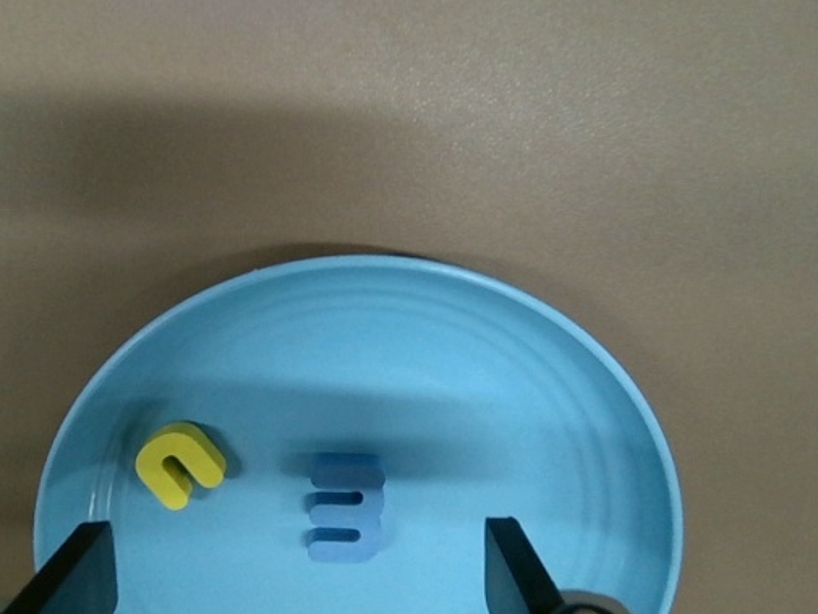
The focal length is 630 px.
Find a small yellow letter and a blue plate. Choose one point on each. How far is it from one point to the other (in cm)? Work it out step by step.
Small yellow letter: pixel (182, 464), depth ≈ 20.4 cm
Blue plate: pixel (551, 392), depth ≈ 19.3 cm
Gap in the image plane ≈ 11.9 cm
Depth gap = 20.4 - 19.3 = 1.1 cm
Total distance = √(gap in the image plane² + depth gap²) = √(11.9² + 1.1²) = 12.0 cm
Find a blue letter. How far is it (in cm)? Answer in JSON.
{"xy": [345, 507], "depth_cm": 20.2}
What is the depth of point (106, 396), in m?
0.18
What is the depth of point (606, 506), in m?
0.20
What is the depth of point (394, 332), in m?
0.19
